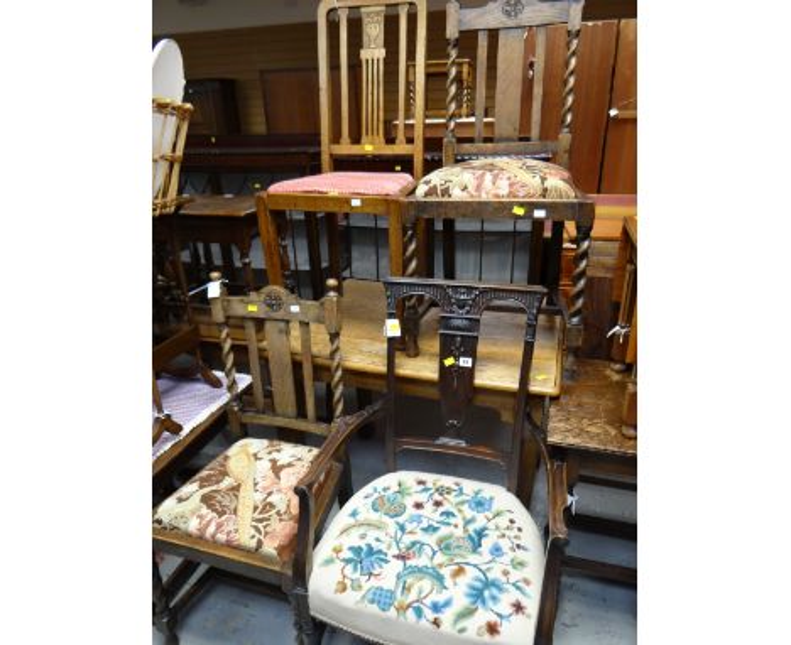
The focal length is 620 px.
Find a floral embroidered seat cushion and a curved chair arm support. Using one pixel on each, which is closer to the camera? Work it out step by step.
Floral embroidered seat cushion: at (499, 179), depth: about 155.2 cm
Curved chair arm support: at (315, 476), depth: about 126.7 cm
Compare the depths: 126.7 < 155.2
Closer to the camera: curved chair arm support
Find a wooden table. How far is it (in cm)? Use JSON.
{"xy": [426, 363], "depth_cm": 175.0}
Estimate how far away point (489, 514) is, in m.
1.337
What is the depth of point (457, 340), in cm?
144.2
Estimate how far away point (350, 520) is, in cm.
133.5
